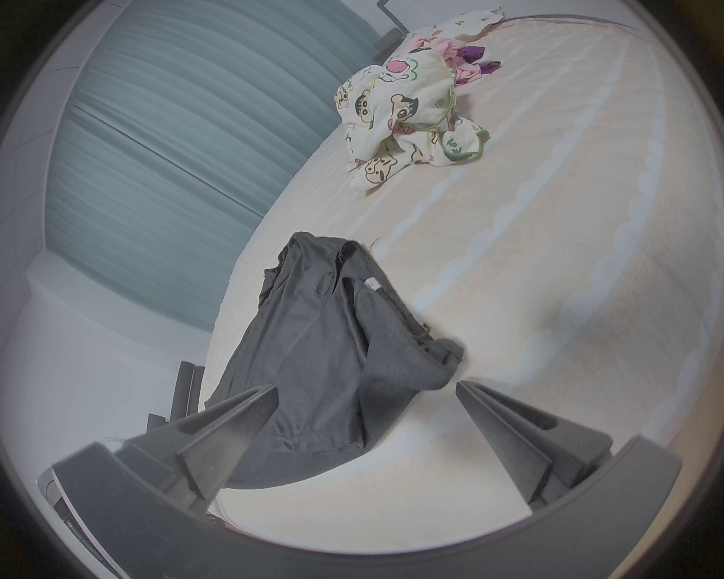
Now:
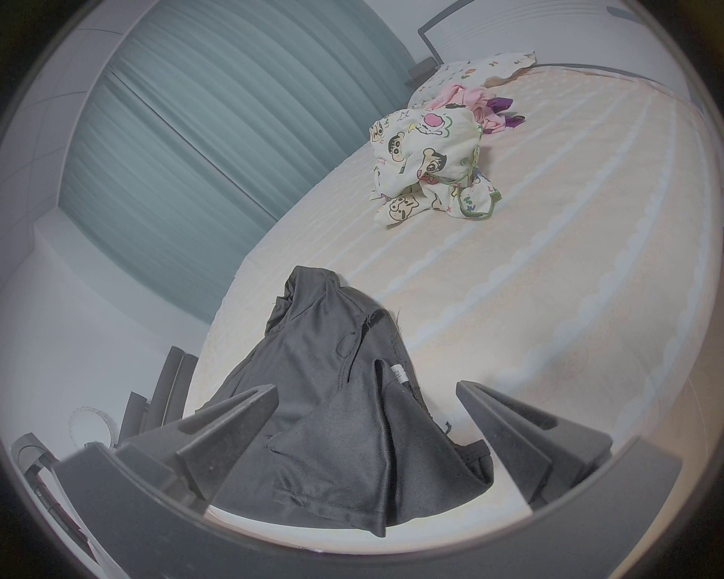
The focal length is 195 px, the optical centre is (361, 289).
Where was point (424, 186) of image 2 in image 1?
[399, 137]
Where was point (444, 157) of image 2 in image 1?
[415, 101]
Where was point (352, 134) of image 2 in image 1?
[326, 117]
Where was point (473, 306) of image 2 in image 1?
[478, 258]
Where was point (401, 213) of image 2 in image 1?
[378, 174]
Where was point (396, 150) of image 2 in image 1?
[364, 111]
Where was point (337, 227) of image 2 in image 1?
[317, 207]
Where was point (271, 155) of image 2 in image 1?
[246, 153]
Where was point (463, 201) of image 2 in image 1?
[446, 145]
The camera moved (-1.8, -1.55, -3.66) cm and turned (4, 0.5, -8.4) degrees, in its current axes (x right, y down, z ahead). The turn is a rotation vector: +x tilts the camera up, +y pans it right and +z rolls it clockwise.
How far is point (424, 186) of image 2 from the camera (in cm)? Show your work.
Match in image 1: (399, 137)
Lens distortion: too large to triangulate
Depth ≈ 24.3 cm
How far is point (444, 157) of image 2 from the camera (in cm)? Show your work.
Match in image 1: (415, 101)
Lens distortion: too large to triangulate
Depth ≈ 20.2 cm
